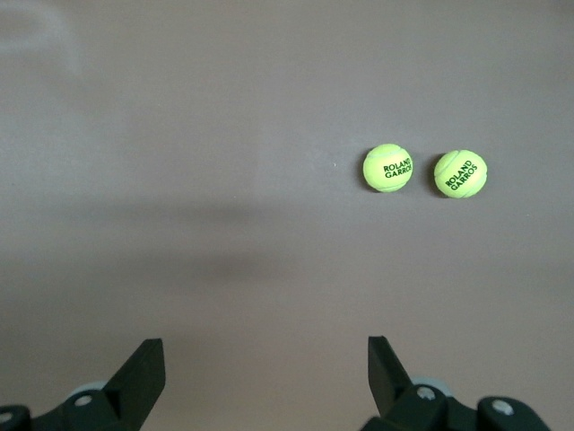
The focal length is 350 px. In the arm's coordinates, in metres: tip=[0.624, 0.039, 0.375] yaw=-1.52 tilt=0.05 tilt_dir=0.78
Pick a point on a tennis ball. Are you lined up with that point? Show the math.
Tennis ball: at (387, 165)
Going straight down, the gripper lands at: (287, 235)
Gap right in the picture ≈ 0.138 m
Gap up in the picture ≈ 0.102 m
Picture right, in the arm's axes = (cos(yaw), sin(yaw)) = (cos(-1.52), sin(-1.52)) = (0.051, -0.999)
Picture up, in the arm's axes = (-sin(yaw), cos(yaw)) = (0.999, 0.051)
Move = gap right * picture right + gap up * picture up = 0.138 * (0.051, -0.999) + 0.102 * (0.999, 0.051) = (0.109, -0.133) m
Target = tip + move = (0.624, 0.039) + (0.109, -0.133) = (0.733, -0.094) m
Distance to move = sqrt(0.109^2 + (-0.133)^2) = 0.172 m
Lined up (within 0.02 m)? 0.172 >= 0.02, so no
